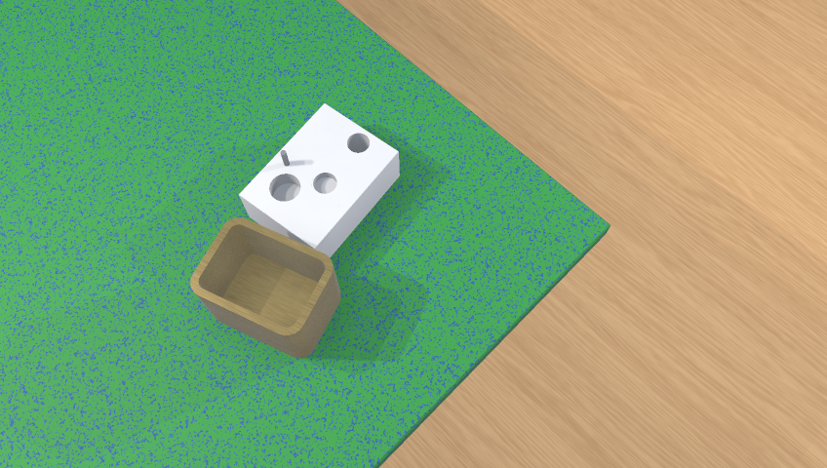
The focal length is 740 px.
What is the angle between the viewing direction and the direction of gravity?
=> 24°.
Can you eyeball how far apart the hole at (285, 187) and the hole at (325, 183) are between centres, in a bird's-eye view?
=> 4.5 cm.
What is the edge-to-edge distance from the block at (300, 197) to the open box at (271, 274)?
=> 1.0 cm.
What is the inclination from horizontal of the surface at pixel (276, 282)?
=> 0°.
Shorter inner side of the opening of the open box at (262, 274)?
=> 7.7 cm.
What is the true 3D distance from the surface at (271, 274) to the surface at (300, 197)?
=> 9.5 cm.
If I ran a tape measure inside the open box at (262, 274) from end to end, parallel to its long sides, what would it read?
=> 11.1 cm.
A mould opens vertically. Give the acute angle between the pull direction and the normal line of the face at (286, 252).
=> 90°.
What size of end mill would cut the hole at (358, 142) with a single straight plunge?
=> 2.6 cm.
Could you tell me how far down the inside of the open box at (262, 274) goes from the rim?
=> 8.2 cm.
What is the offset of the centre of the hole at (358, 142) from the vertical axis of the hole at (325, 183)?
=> 6.3 cm.
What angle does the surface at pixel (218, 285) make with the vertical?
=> 0°.
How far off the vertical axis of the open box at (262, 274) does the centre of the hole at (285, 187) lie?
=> 11.5 cm.
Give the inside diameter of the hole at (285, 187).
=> 3.5 cm.
